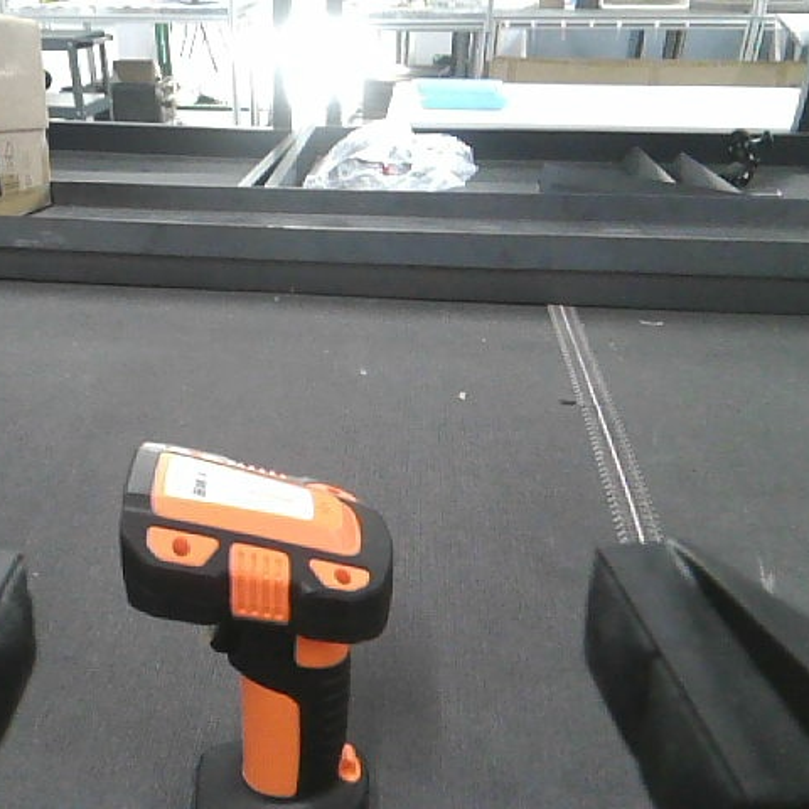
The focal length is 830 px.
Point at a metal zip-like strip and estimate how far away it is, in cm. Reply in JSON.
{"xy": [636, 523], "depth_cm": 56.4}
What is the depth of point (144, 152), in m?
1.936
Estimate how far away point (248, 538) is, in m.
0.291
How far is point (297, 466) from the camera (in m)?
0.624
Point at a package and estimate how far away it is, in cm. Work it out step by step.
Position in the image: (381, 155)
Opposite edges: (327, 155), (471, 155)
Size in the image = 471 − 327 = 144 px
Actual size ≈ 28.2 cm
Distance = focal length × actual size ÷ size in the image = 830 × 28.2 ÷ 144 = 162.5 cm
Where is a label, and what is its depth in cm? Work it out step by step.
Position in the image: (191, 479)
Opposite edges: (166, 474), (312, 500)
Size in the image = √((312 − 166)² + (500 − 474)²) = 148 px
Actual size ≈ 5.5 cm
Distance = focal length × actual size ÷ size in the image = 830 × 5.5 ÷ 148 = 30.8 cm
